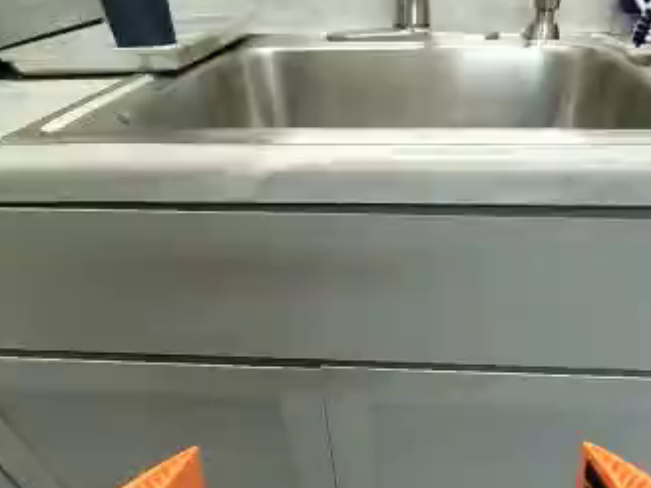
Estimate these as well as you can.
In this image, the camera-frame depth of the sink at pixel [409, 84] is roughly 31.0 inches.
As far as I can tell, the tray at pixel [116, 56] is 25.5 inches from the camera.
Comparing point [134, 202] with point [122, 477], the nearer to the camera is point [134, 202].
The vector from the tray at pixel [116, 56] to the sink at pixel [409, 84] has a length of 15.5 inches.
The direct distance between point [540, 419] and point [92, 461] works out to 22.6 inches.
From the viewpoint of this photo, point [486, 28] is 33.6 inches away.
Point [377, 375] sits 18.2 inches from the camera.
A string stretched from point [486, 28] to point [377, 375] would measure 25.7 inches.
